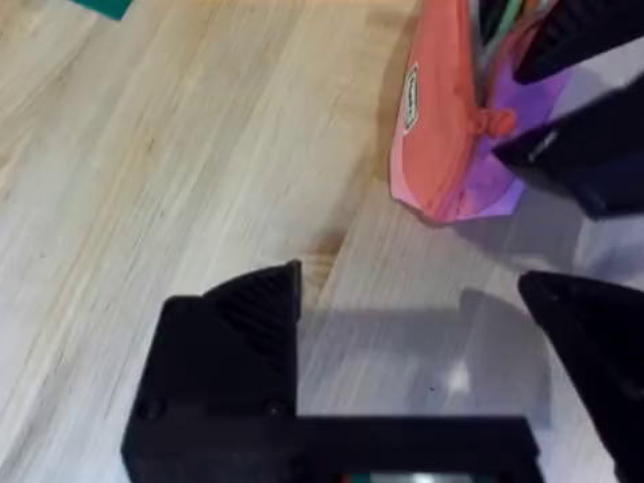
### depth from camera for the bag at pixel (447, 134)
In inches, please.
about 10.2 inches

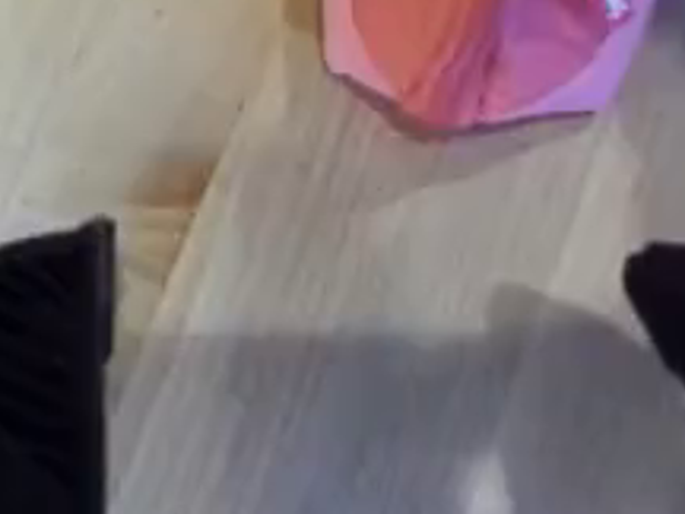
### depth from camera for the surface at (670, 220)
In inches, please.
about 12.8 inches

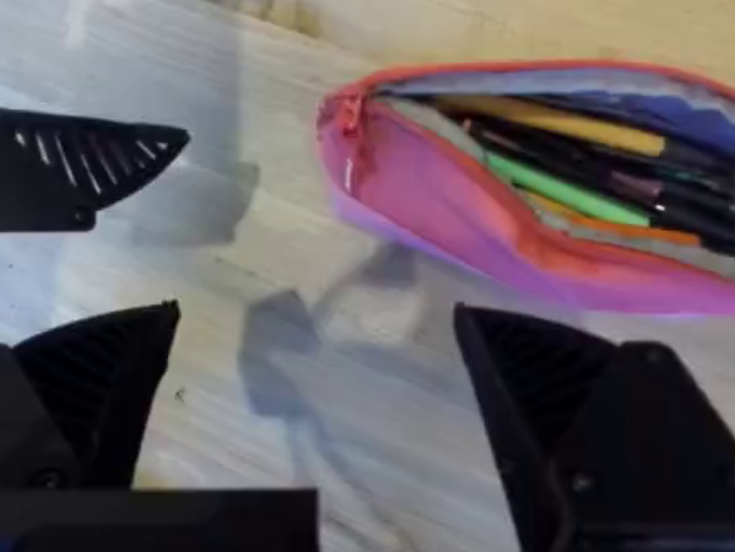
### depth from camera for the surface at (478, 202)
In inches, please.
about 10.5 inches

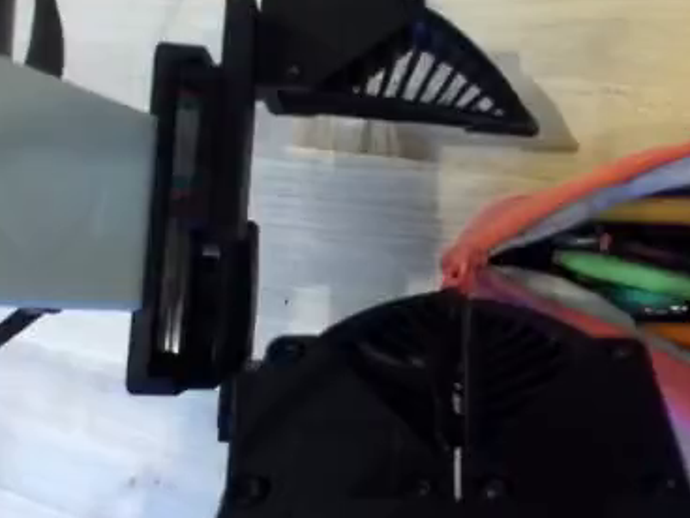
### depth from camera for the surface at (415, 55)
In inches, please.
about 9.3 inches

